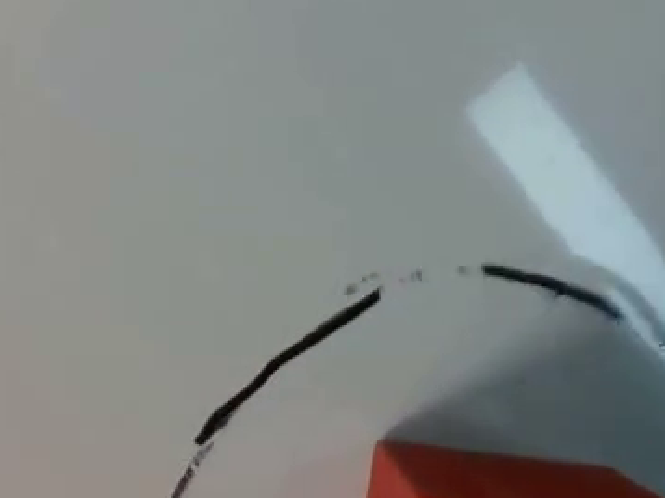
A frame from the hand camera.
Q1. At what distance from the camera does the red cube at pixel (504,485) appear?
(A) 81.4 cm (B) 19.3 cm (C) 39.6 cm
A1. B

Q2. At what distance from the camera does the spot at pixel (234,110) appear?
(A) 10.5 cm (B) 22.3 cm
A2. B

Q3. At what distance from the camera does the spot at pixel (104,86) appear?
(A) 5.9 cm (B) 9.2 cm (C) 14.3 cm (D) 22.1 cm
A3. D

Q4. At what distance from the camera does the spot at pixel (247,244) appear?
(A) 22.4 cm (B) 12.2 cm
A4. A

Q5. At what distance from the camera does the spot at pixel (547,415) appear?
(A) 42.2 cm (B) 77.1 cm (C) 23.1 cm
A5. C

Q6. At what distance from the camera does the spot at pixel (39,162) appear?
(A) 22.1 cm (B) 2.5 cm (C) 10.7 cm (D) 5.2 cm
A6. A

